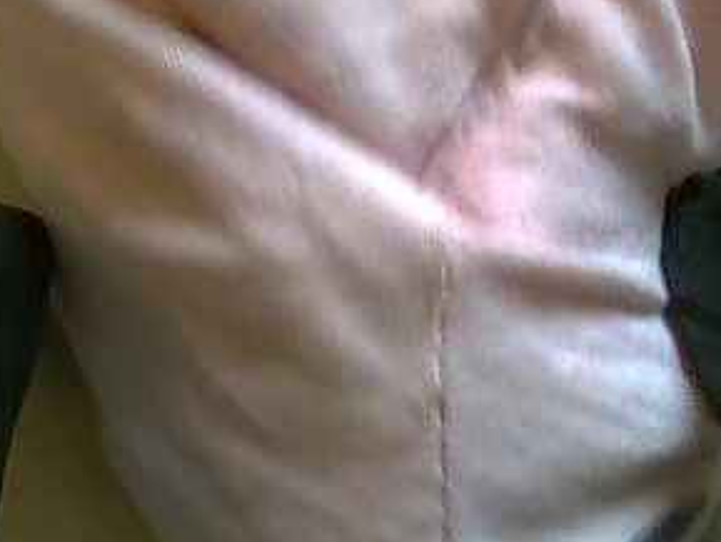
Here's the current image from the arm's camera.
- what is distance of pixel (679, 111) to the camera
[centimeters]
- Approx. 9.1 centimeters
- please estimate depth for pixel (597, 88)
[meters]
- Approx. 0.086 meters
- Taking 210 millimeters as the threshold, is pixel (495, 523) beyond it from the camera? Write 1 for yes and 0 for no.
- 0
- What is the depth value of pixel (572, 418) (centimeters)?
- Approx. 8.9 centimeters
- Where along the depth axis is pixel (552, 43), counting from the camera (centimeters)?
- Approx. 8.4 centimeters
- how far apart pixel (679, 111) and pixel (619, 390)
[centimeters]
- Approx. 2.6 centimeters
